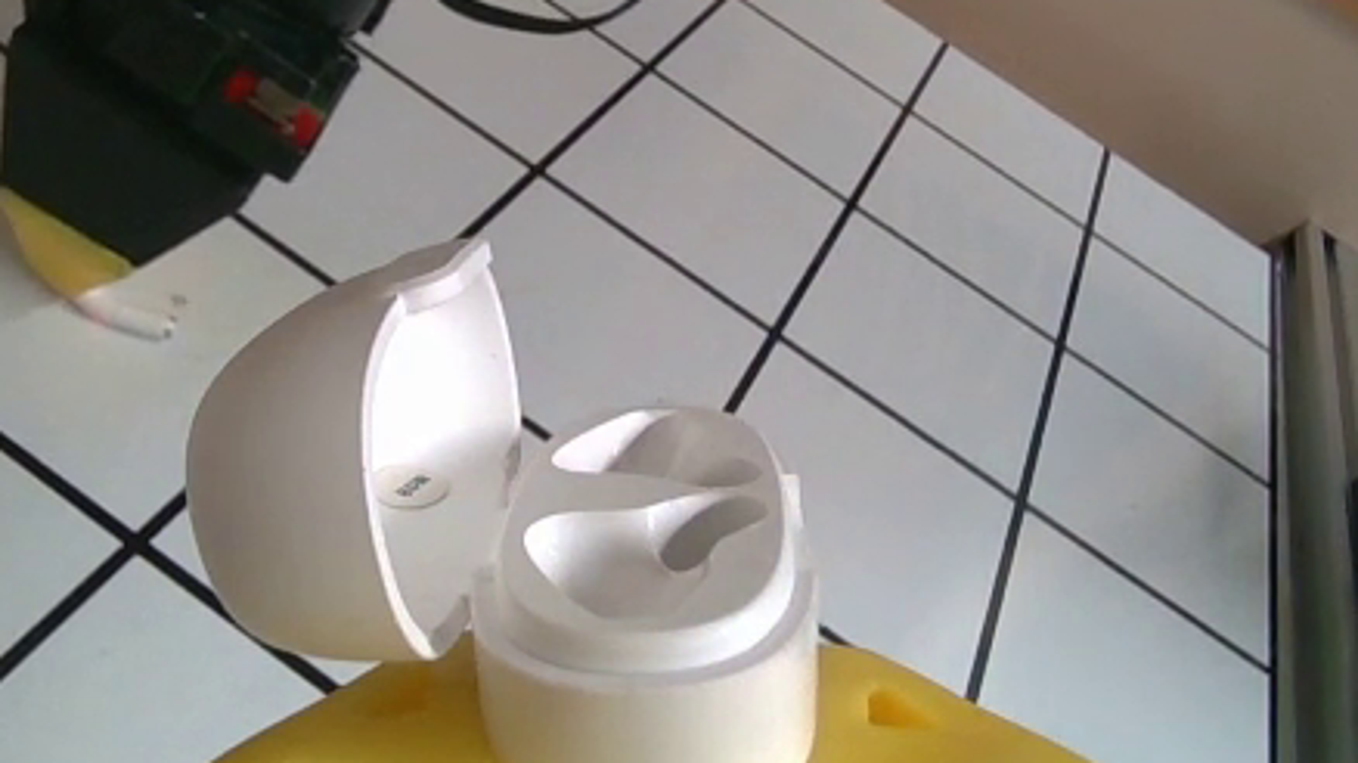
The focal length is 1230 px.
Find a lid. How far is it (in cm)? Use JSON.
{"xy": [355, 438], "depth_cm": 6.7}
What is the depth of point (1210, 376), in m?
0.521
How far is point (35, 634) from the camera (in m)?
0.256
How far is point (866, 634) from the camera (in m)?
0.348
